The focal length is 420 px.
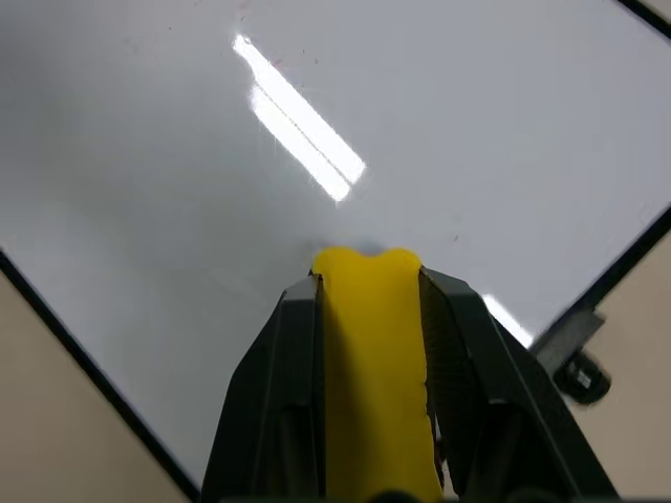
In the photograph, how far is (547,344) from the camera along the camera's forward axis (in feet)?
0.398

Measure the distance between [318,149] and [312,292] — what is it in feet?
0.214

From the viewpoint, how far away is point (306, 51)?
0.140 meters

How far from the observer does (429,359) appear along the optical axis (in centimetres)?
9.0

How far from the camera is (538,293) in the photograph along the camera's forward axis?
12.4 centimetres

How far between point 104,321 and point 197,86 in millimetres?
83

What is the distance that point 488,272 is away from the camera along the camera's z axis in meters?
0.127

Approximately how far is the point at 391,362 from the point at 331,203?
5.9cm

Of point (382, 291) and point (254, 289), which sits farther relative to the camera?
point (254, 289)

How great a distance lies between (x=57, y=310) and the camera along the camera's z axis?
13.1cm

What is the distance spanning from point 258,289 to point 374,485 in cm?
6.7

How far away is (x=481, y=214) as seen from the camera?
0.427 ft

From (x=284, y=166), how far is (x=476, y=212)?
6.3 centimetres

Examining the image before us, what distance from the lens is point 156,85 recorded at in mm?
141

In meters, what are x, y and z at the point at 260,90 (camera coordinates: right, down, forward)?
(-0.023, -0.054, 0.139)

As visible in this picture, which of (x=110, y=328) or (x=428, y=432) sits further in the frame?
(x=110, y=328)

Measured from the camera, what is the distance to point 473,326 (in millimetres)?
71

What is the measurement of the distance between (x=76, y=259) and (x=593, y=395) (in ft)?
0.542

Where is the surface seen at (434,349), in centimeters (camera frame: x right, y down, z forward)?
(2.1, 2.0, 8.4)

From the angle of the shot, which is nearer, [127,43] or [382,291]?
[382,291]

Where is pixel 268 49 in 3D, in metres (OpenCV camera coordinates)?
(-0.021, -0.069, 0.140)
